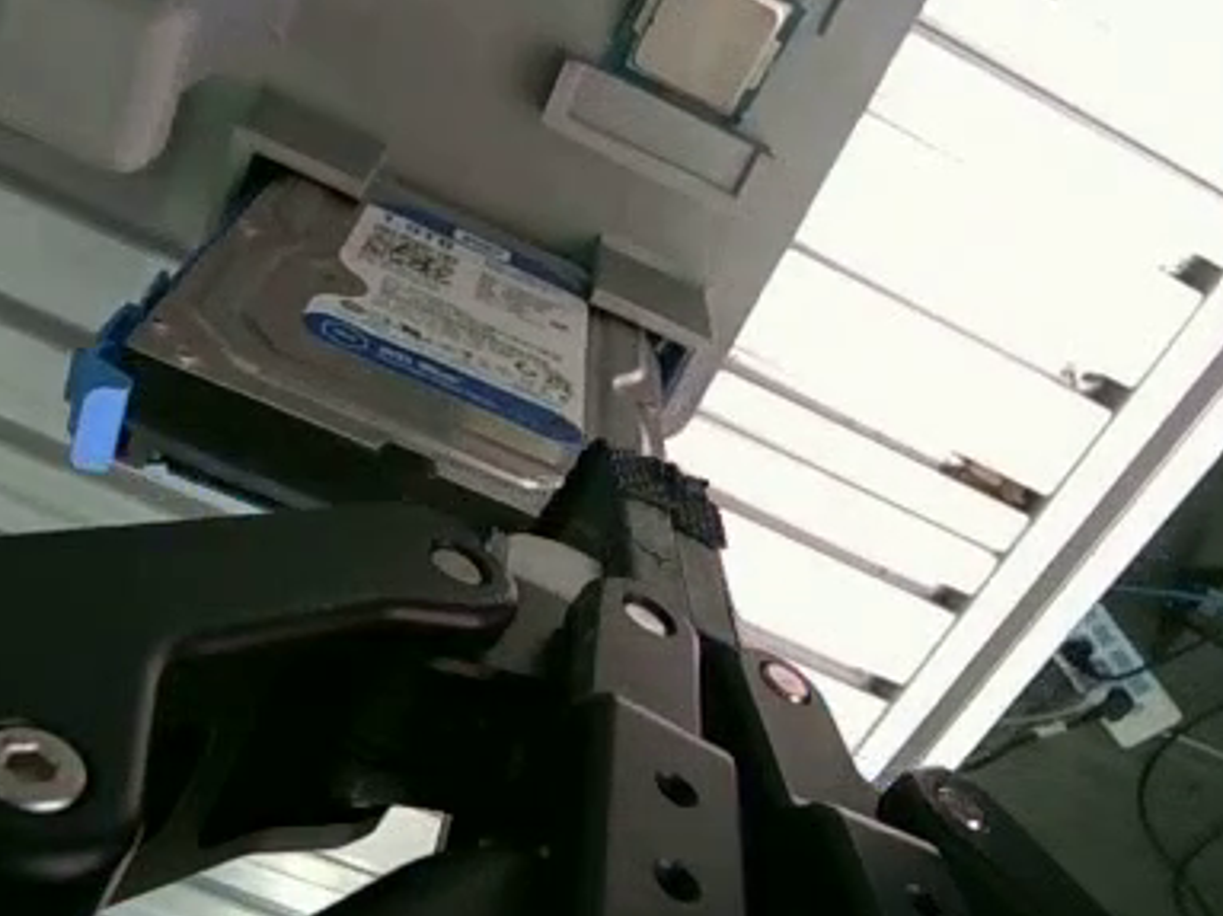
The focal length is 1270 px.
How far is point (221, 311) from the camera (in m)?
0.230
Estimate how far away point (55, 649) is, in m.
0.081
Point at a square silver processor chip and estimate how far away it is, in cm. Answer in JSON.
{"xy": [707, 27], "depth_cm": 30.6}
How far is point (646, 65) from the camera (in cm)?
31.5
